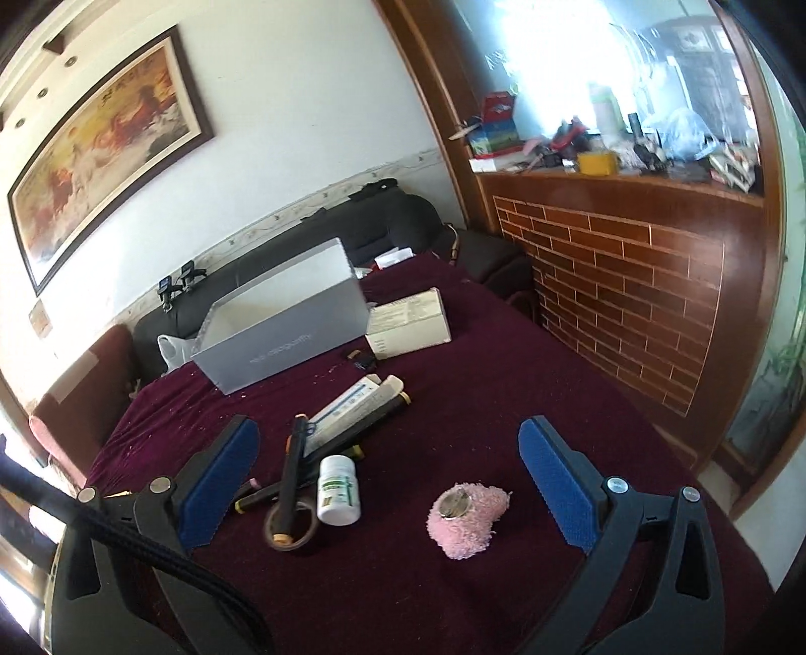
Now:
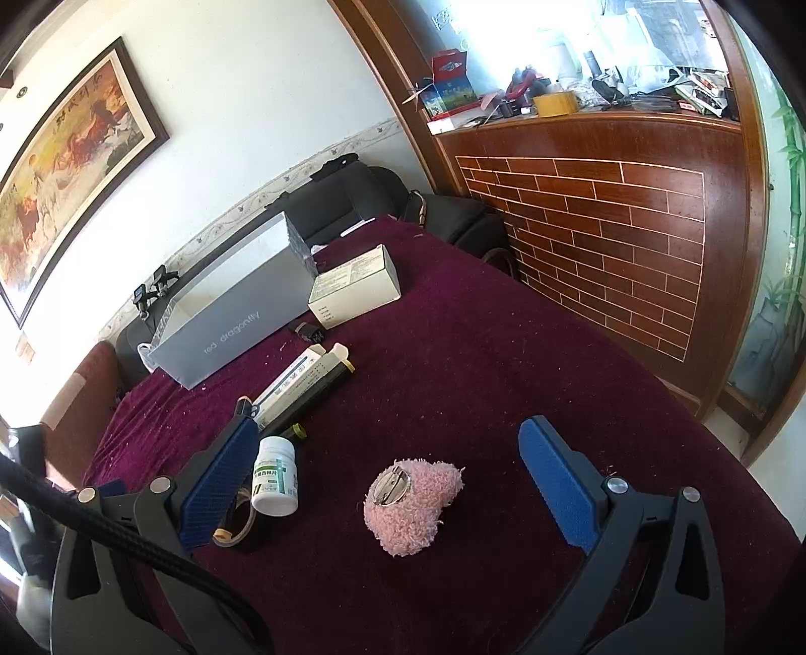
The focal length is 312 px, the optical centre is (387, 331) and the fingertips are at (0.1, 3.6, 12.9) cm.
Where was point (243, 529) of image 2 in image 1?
[304, 535]
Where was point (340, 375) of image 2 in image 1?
[397, 406]
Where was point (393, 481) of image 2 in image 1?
[457, 499]
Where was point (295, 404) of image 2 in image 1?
[355, 427]
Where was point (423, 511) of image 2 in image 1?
[482, 523]
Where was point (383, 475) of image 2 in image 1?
[446, 494]
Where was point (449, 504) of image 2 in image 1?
[498, 519]
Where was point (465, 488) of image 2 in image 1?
[510, 508]
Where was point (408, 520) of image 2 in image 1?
[470, 530]
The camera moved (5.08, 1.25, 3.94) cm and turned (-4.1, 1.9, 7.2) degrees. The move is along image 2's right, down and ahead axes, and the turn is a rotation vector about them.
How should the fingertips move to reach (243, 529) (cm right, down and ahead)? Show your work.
Match in image 1: (304, 535)
Lens distortion: too large to triangulate
Depth by eye ≈ 17.2 cm
Right of the camera ≈ -10.4 cm
Down from the camera ≈ 14.2 cm
From the fingertips = (right, down, depth) − fingertips = (-10.4, 14.2, 17.2) − (0.1, 3.6, 12.9) = (-10.5, 10.6, 4.3) cm
If I closed now, would that point be between the fingertips? no
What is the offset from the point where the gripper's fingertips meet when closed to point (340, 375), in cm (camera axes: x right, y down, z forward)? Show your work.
Match in image 1: (397, 406)
Lens distortion: small
With the camera's turn undone = (397, 406) rotated by (4.1, -1.9, -7.2) degrees = (394, 382)
Disparity in x = 394 − 340 = 54 px
Pixels from centre = 394 − 387 = 7 px
Depth = (focal length × move right − pixels from centre × move ahead) ÷ disparity = (312 × 5.08 − 7 × 3.94) ÷ 54 = (1584.96 − 27.58) ÷ 54 = 1557.38 ÷ 54 = 28.8 cm
Right of the camera = (x − centre x) × depth ÷ focal length = (340 − 387) × 28.8 ÷ 312 = -4.3 cm
Down from the camera = (y − centre y) × depth ÷ focal length = (375 − 331) × 28.8 ÷ 312 = 4.1 cm
From the fingertips = (right, down, depth) − fingertips = (-4.3, 4.1, 28.8) − (0.1, 3.6, 12.9) = (-4.4, 0.5, 15.9) cm
If I closed now, would that point be between the fingertips? no
